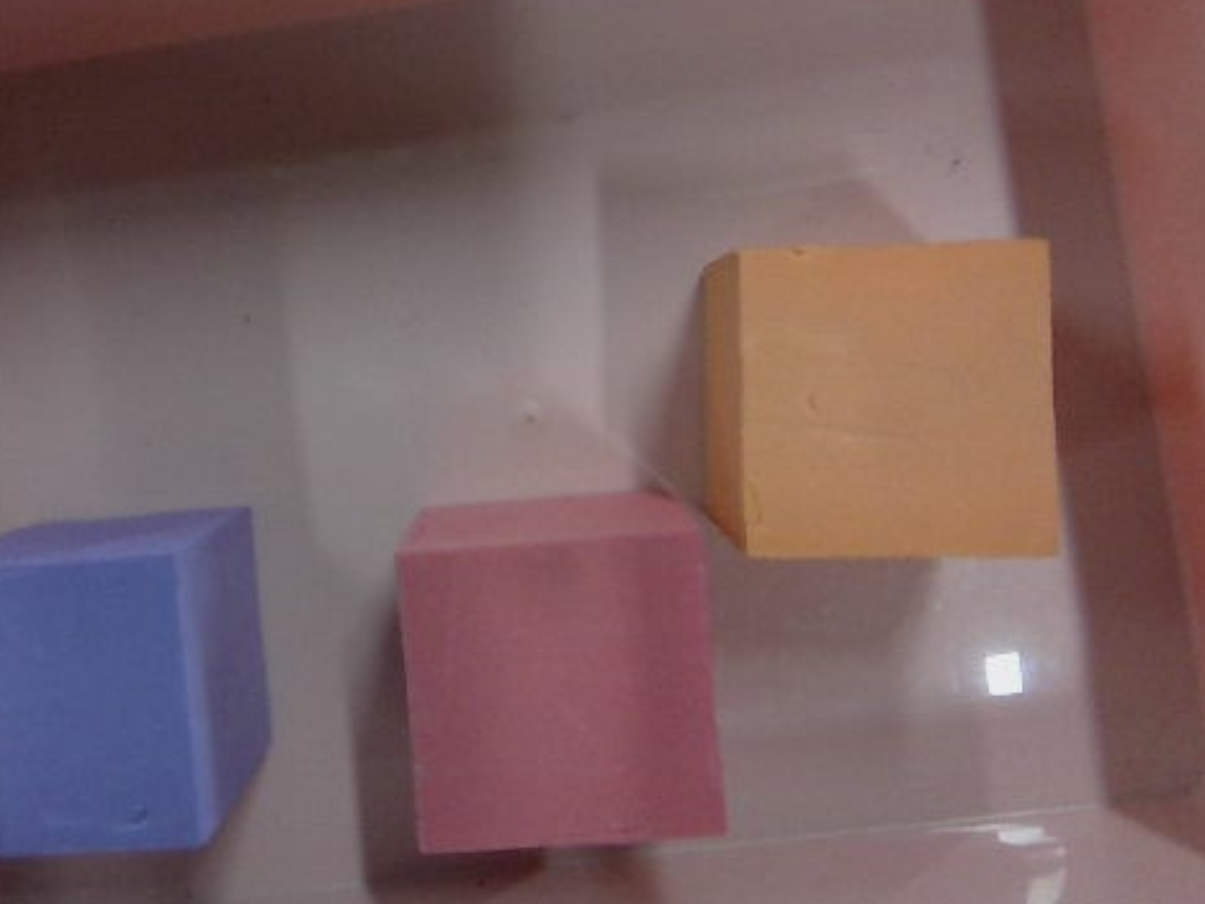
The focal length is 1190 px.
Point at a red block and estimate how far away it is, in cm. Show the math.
Pixel: (560, 665)
Opposite edges: (408, 684), (711, 662)
Size in the image = √((711 - 408)² + (684 - 662)²) = 304 px
Physical size ≈ 6.1 cm
Depth = focal length × physical size / size in the image = 1190 × 6.1 / 304 = 23.9 cm
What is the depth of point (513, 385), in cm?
30.4
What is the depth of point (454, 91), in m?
0.309
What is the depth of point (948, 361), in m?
0.237
